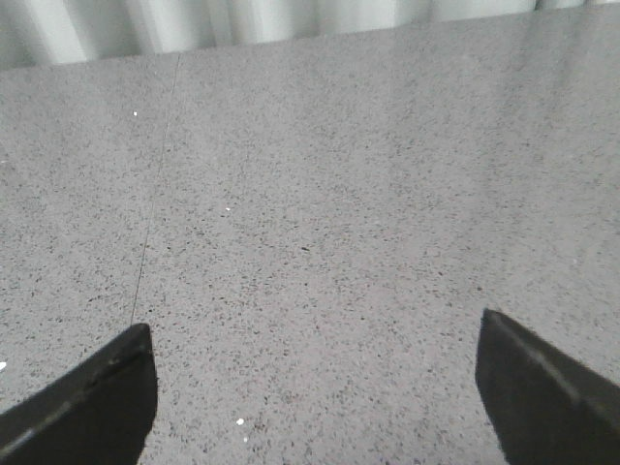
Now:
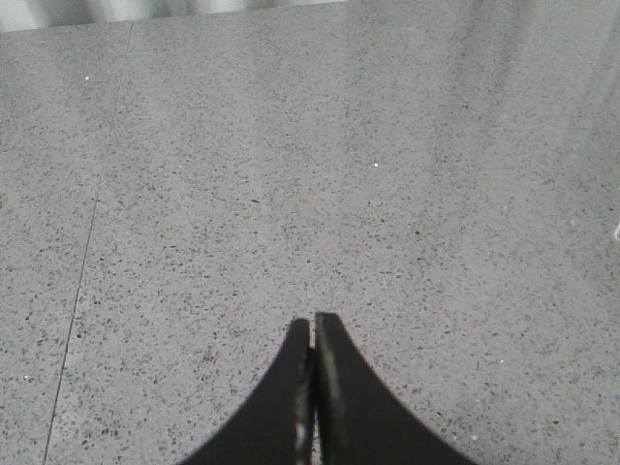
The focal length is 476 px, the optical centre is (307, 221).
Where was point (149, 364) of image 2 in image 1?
[199, 431]
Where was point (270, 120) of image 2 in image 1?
[319, 159]
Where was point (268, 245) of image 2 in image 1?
[319, 299]
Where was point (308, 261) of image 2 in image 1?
[362, 318]
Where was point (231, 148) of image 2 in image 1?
[279, 190]
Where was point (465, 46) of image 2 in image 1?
[522, 76]
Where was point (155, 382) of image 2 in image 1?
[205, 451]
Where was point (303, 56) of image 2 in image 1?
[351, 89]
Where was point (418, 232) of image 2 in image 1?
[480, 288]
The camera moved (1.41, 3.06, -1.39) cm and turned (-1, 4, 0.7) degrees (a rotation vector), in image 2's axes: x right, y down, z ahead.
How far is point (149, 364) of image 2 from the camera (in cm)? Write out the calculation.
Same point in image 1: (199, 431)
Lens distortion: small
Corrected for the turn = (199, 431) rotated by (1, -4, -0.7) degrees = (167, 426)
Parallax in y = 426 - 364 = 62 px
Pixels from centre = 426 - 221 = 205 px
Depth = (focal length * move down - pixels from centre * move ahead) / parallax = (476 * 3.06 - 205 * (-1.39)) / 62 = (1456.56 - (-284.95)) / 62 = 1741.51 / 62 = 28.1 cm
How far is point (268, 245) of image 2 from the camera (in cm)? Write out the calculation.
Same point in image 1: (319, 299)
Lens distortion: small
Corrected for the turn = (319, 299) rotated by (1, -4, -0.7) degrees = (287, 291)
Parallax in y = 291 - 245 = 46 px
Pixels from centre = 291 - 221 = 70 px
Depth = (focal length * move down - pixels from centre * move ahead) / parallax = (476 * 3.06 - 70 * (-1.39)) / 46 = (1456.56 - (-97.3)) / 46 = 1553.86 / 46 = 33.8 cm
